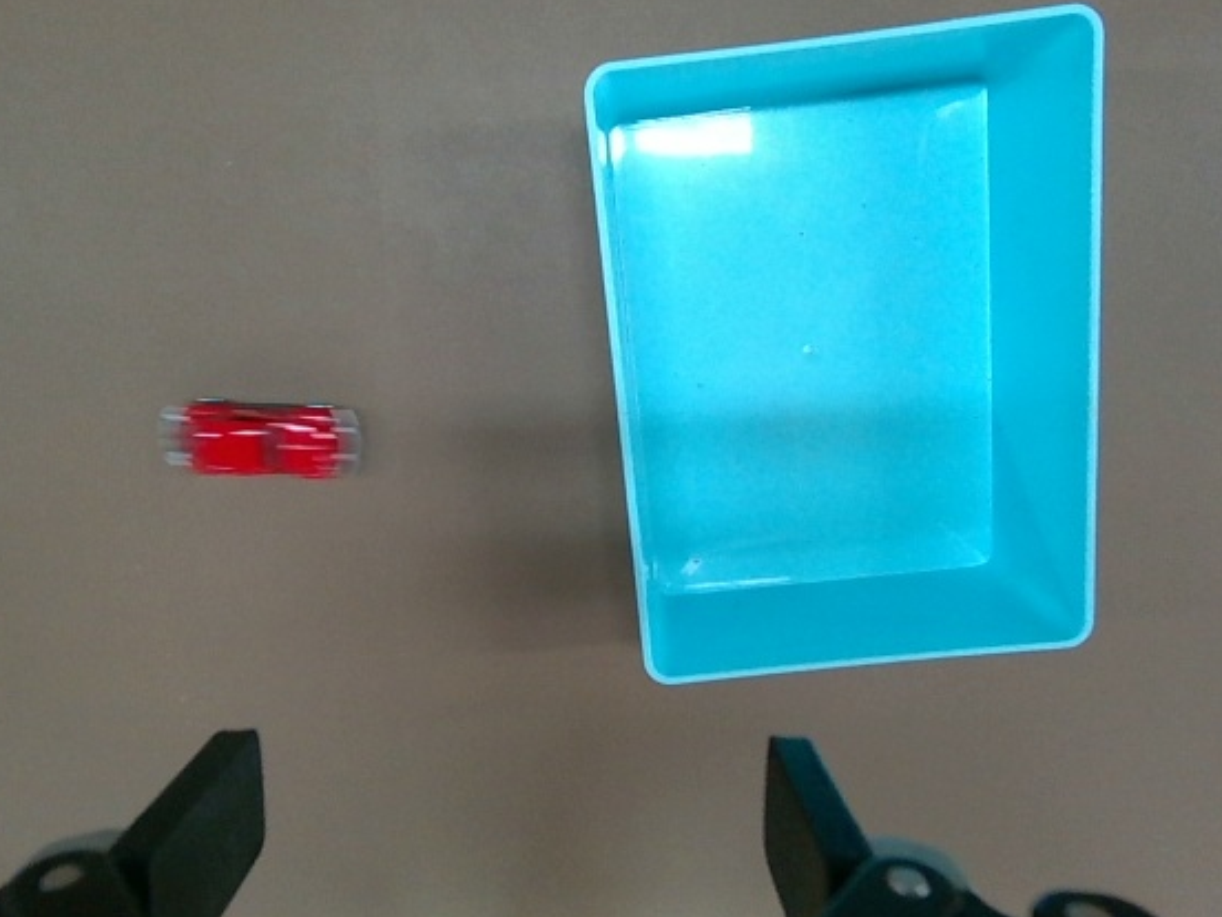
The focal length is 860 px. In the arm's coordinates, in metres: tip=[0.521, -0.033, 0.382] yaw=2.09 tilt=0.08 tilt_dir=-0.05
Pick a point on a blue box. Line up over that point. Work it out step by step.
Blue box: pixel (851, 222)
Going straight down, the gripper lands at: (582, 429)
Gap right in the picture ≈ 0.161 m
Gap up in the picture ≈ 0.125 m
Picture right, in the arm's axes = (cos(yaw), sin(yaw)) = (cos(2.09), sin(2.09)) = (-0.496, 0.868)
Picture up, in the arm's axes = (-sin(yaw), cos(yaw)) = (-0.868, -0.496)
Move = gap right × picture right + gap up × picture up = 0.161 × (-0.496, 0.868) + 0.125 × (-0.868, -0.496) = (-0.188, 0.078) m
Target = tip + move = (0.521, -0.033) + (-0.188, 0.078) = (0.333, 0.045) m
Distance to move = √((-0.188)² + 0.078²) = 0.204 m
Lined up before the move (within 0.02 m)? 0.204 ≥ 0.02, so no
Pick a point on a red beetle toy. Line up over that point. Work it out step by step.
Red beetle toy: pixel (215, 437)
Going straight down, the gripper lands at: (582, 429)
Gap right in the picture ≈ -0.227 m
Gap up in the picture ≈ 0.000 m
Picture right, in the arm's axes = (cos(yaw), sin(yaw)) = (cos(2.09), sin(2.09)) = (-0.496, 0.868)
Picture up, in the arm's axes = (-sin(yaw), cos(yaw)) = (-0.868, -0.496)
Move = gap right × picture right + gap up × picture up = -0.227 × (-0.496, 0.868) + 0.000 × (-0.868, -0.496) = (0.113, -0.197) m
Target = tip + move = (0.521, -0.033) + (0.113, -0.197) = (0.634, -0.230) m
Distance to move = √(0.113² + (-0.197)²) = 0.227 m
Lined up before the move (within 0.02 m)? 0.227 ≥ 0.02, so no
